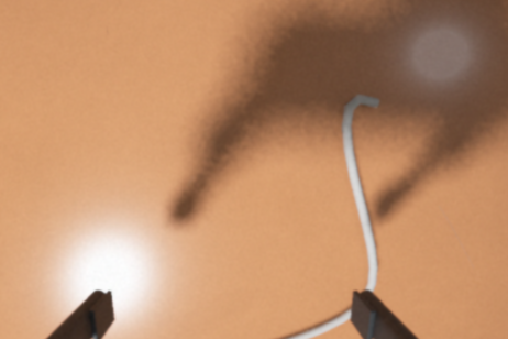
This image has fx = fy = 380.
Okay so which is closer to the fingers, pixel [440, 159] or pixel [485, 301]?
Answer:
pixel [440, 159]
